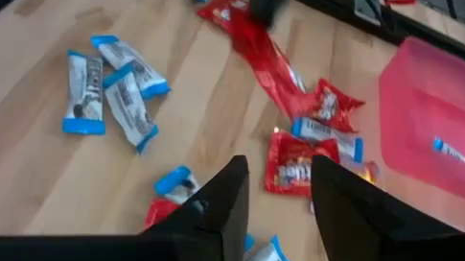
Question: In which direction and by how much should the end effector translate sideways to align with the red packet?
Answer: My estimate is 3.0 cm right.

